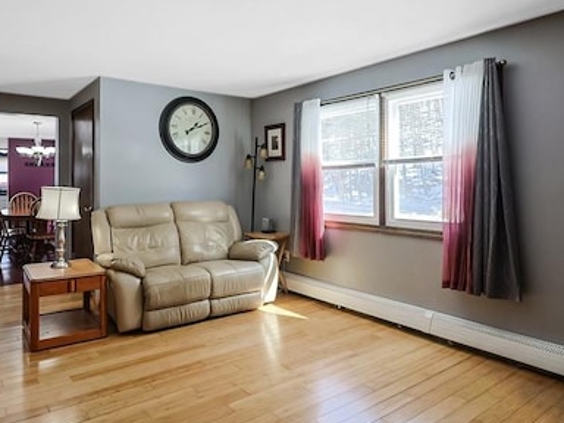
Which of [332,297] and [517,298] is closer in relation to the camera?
[517,298]

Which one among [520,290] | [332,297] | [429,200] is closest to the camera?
[520,290]

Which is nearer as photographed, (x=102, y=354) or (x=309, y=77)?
(x=102, y=354)

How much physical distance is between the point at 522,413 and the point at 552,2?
235cm

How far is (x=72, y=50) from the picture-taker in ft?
10.1

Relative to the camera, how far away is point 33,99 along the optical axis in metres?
4.70

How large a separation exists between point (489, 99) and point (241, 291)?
252cm

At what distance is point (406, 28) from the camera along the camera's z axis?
9.52 ft

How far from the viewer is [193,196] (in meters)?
4.71

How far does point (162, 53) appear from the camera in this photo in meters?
3.27

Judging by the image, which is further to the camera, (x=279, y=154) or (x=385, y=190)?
(x=279, y=154)

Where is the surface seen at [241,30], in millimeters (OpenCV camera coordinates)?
(-294, -1293, 2817)

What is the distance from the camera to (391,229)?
12.3ft

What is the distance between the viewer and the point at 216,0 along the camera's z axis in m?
2.33

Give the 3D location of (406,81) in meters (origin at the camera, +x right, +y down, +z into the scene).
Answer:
(1.03, -1.11, 3.54)

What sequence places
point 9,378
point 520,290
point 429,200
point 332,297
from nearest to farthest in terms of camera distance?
point 9,378, point 520,290, point 429,200, point 332,297

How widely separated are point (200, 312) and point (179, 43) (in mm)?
2240

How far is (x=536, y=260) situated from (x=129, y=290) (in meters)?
2.92

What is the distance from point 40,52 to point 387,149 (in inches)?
120

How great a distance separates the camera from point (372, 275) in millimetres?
3916

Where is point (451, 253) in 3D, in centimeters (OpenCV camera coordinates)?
(121, 29, 319)

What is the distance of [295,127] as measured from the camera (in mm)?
4463

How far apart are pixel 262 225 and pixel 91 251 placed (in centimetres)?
196
